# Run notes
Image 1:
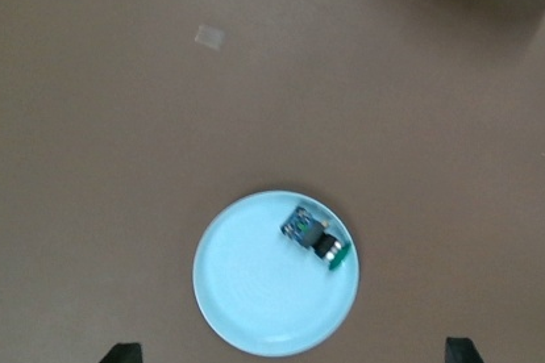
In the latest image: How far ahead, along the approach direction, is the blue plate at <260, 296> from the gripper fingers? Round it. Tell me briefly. Something like 0.41 m.
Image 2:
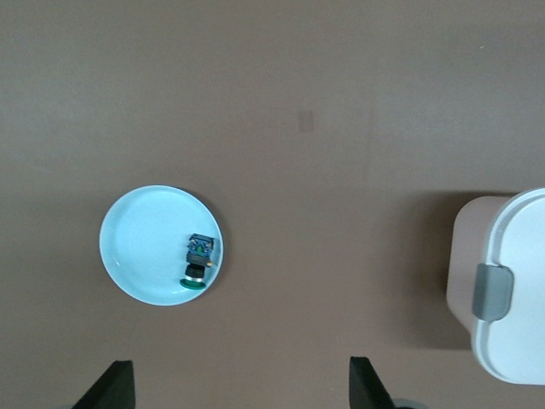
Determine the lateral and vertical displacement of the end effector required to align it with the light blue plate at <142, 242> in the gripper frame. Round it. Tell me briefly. Adjust 0.18 m to the left and 0.00 m up.
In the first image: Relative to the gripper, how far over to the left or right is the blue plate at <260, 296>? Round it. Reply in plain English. 0.07 m to the left to line up with the blue plate at <260, 296>.
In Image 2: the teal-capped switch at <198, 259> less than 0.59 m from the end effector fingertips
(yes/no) yes
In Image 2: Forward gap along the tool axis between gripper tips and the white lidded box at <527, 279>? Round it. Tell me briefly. The white lidded box at <527, 279> is 0.24 m ahead.
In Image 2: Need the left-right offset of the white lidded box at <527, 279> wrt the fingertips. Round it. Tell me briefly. About 0.30 m to the right, I think.
